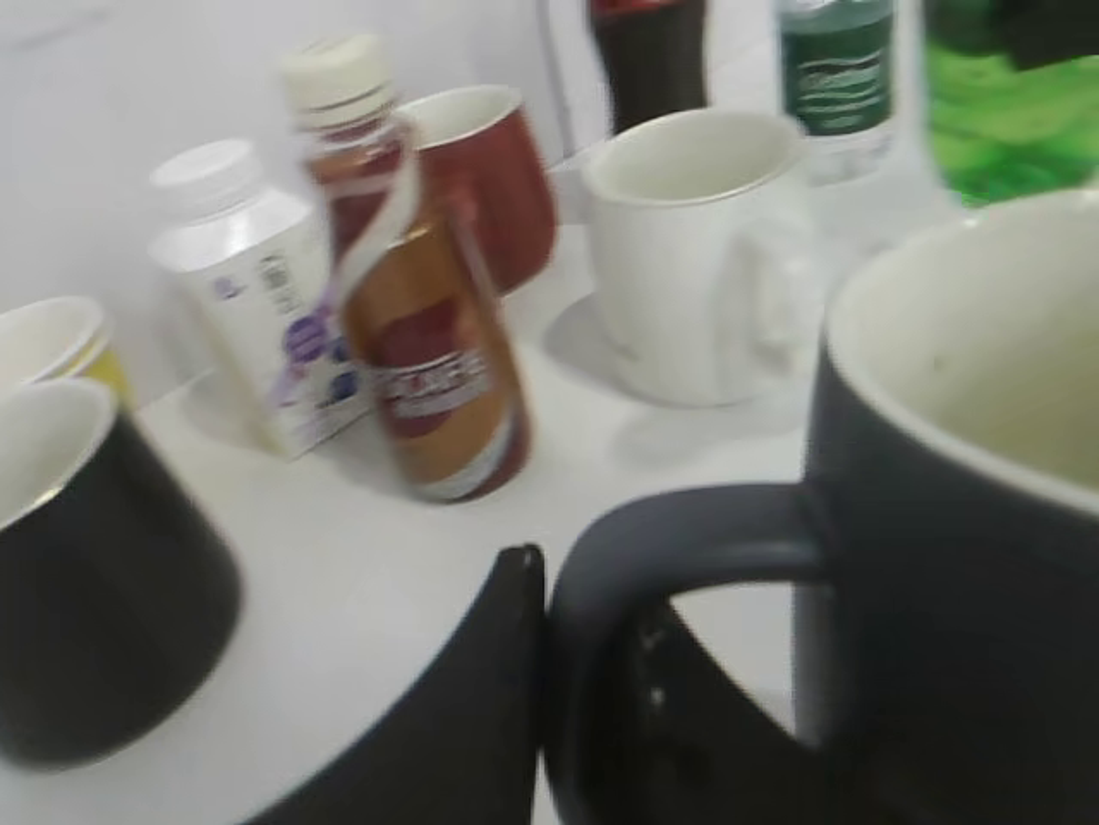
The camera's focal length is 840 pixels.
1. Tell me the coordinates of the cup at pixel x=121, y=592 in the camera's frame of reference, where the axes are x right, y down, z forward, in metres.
(-0.124, 0.060, 0.246)
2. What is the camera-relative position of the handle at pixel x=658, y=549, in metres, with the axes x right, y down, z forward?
(0.012, 0.018, 0.093)
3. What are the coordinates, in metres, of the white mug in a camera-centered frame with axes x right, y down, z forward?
(0.052, -0.049, 0.286)
